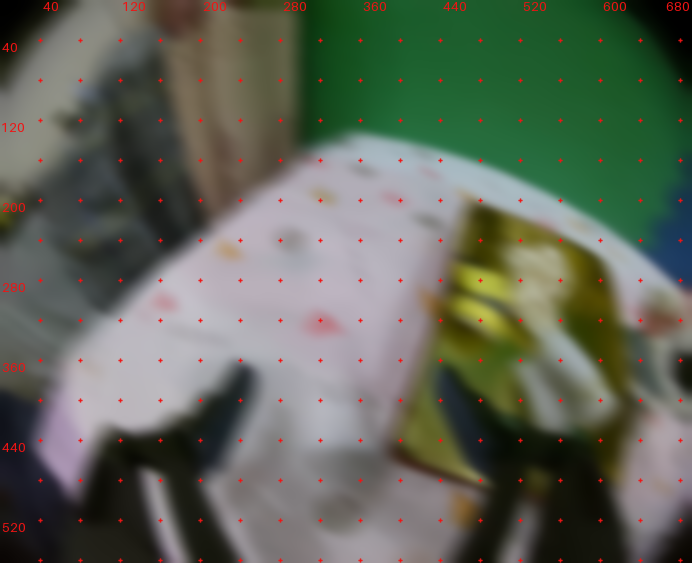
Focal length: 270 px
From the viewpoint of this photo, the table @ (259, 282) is 23.9 cm away.
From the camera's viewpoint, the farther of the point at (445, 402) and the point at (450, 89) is the point at (450, 89).
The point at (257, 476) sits 14.1 cm from the camera.
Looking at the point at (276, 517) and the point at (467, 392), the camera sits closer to the point at (467, 392).
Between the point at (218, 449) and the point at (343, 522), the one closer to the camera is the point at (218, 449).
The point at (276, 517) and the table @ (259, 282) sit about 19.7 cm from each other.
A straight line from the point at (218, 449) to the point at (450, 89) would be 51.3 cm long.
